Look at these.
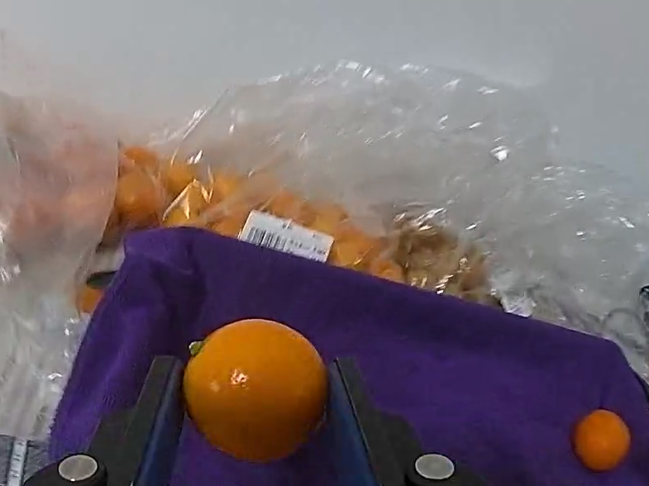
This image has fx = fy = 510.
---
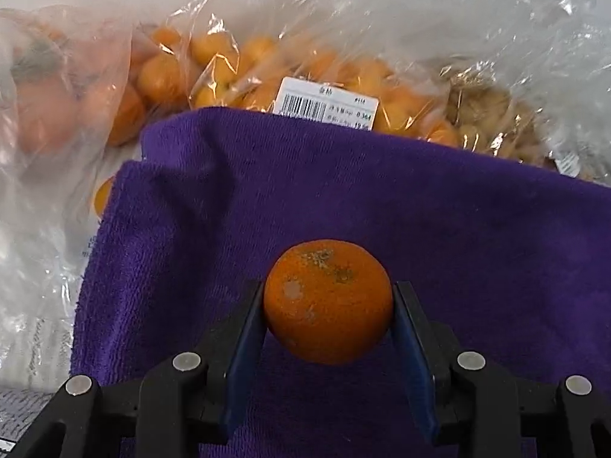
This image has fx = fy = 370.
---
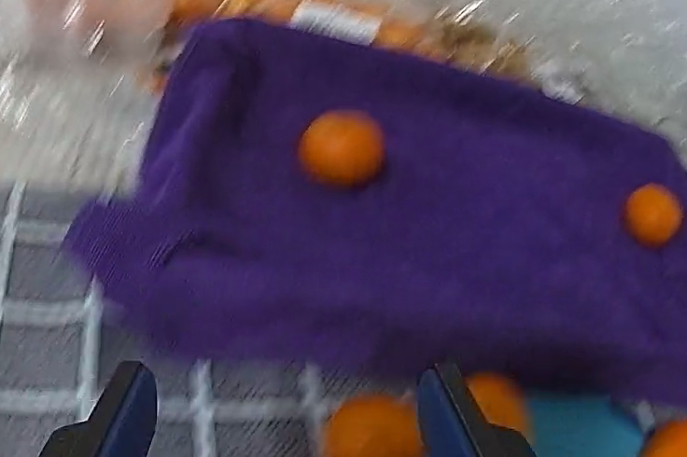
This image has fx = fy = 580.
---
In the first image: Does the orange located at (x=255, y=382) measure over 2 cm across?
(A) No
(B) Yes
(B)

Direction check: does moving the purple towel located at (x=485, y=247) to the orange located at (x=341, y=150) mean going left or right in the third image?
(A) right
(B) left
(B)

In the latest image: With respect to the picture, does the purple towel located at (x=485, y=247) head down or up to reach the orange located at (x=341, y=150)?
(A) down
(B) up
(B)

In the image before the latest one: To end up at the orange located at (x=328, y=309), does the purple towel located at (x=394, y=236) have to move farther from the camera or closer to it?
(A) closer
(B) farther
(A)

